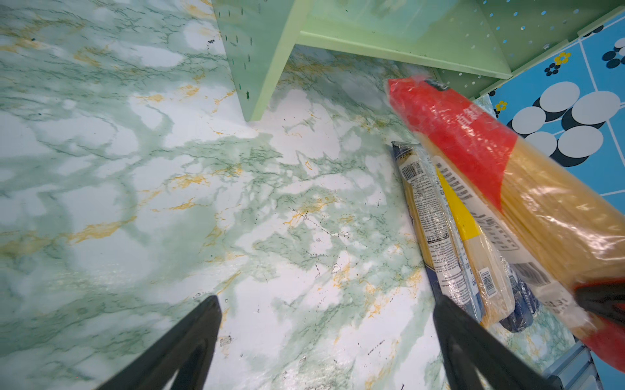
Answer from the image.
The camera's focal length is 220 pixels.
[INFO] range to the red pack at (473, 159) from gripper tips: 6.5 inches
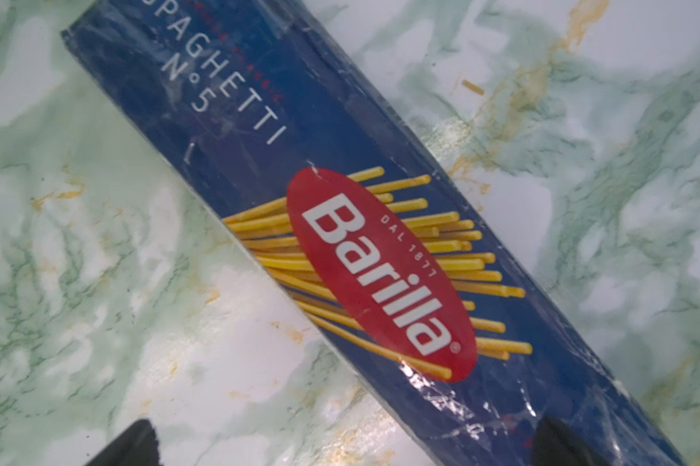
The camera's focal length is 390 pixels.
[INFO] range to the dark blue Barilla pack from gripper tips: 2.4 inches
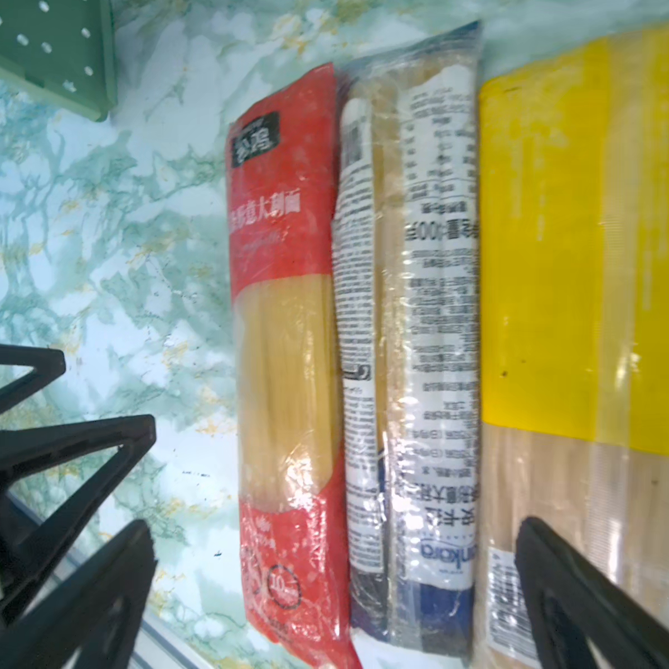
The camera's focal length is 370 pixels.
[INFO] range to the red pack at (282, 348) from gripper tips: 4.0 inches
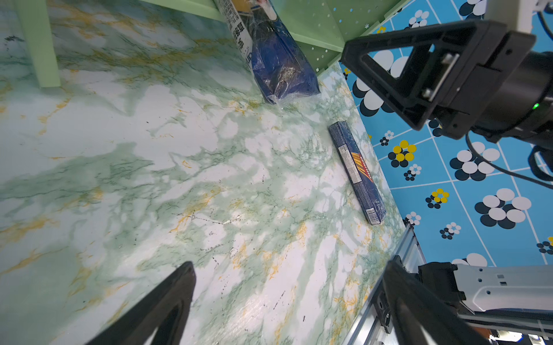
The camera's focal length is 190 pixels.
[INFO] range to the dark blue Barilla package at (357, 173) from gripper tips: 17.5 inches
